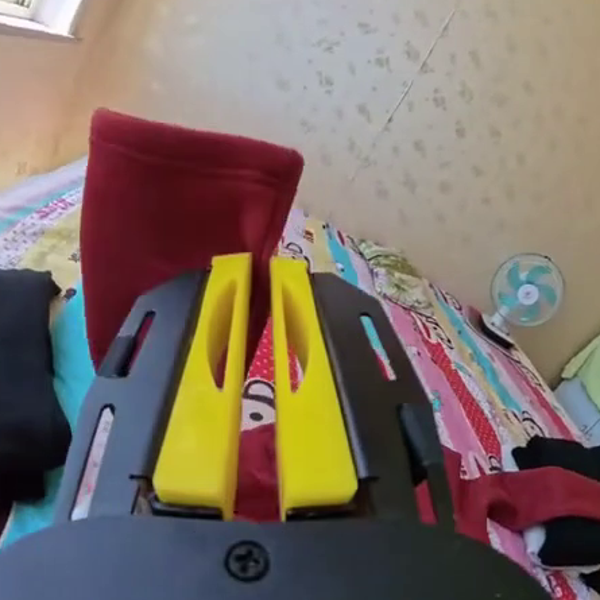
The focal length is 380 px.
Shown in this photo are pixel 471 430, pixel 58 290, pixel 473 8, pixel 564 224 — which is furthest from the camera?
pixel 564 224

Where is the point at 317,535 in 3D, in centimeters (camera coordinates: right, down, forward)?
(0.3, 3.7, 5.4)

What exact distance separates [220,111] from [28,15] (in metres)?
0.977

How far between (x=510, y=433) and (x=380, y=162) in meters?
1.332

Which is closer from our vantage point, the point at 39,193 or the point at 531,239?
the point at 39,193

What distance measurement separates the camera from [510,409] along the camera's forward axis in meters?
1.311

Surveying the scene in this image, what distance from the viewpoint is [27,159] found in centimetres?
138.0

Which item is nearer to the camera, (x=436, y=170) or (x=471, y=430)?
(x=471, y=430)

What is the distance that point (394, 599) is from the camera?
4.7 centimetres

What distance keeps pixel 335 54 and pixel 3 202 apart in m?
1.511

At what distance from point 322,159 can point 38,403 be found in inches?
65.75

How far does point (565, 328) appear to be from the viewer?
233.3 centimetres

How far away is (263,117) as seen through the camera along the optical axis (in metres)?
1.662

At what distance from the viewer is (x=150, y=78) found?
152.4 cm

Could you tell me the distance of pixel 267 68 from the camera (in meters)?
1.545

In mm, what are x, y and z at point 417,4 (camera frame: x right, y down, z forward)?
(585, -1356, 1408)

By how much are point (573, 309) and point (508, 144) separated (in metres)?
1.280

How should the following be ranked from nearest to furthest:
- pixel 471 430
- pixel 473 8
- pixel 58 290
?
pixel 58 290 → pixel 471 430 → pixel 473 8

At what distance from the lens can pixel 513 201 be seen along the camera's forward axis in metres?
1.908

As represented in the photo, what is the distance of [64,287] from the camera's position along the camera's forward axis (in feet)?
2.039

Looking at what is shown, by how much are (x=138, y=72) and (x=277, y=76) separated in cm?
67.3

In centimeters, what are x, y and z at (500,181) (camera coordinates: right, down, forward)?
(110.0, -61.6, 185.1)

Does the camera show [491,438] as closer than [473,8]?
Yes
